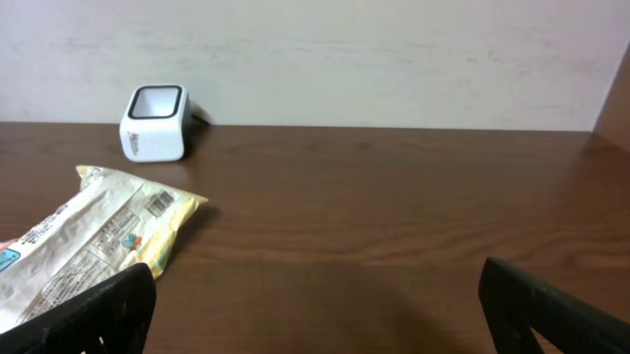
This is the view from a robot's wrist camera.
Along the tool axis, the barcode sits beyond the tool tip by 17.9 cm.
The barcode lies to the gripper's left.
